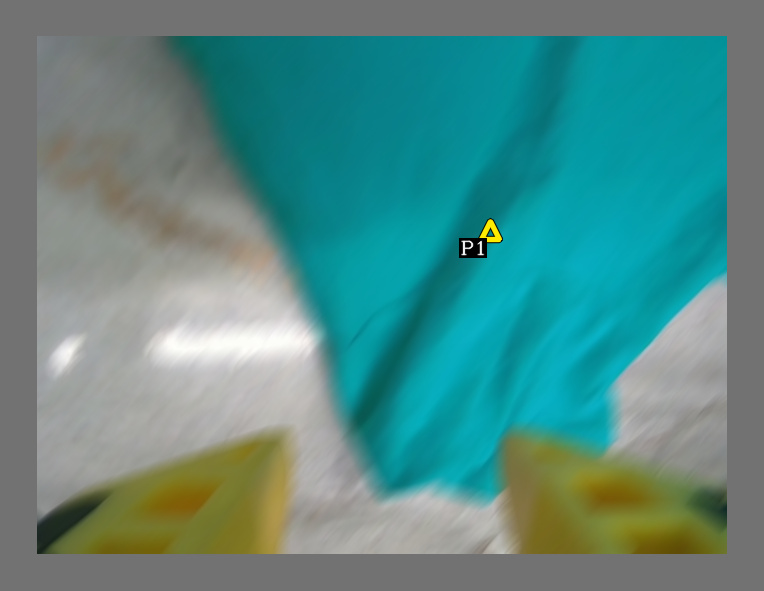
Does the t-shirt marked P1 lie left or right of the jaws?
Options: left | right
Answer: right
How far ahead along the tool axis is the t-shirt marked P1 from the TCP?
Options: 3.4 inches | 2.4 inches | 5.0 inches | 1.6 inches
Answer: 3.4 inches
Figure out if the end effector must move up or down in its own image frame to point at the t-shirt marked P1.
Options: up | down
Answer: up
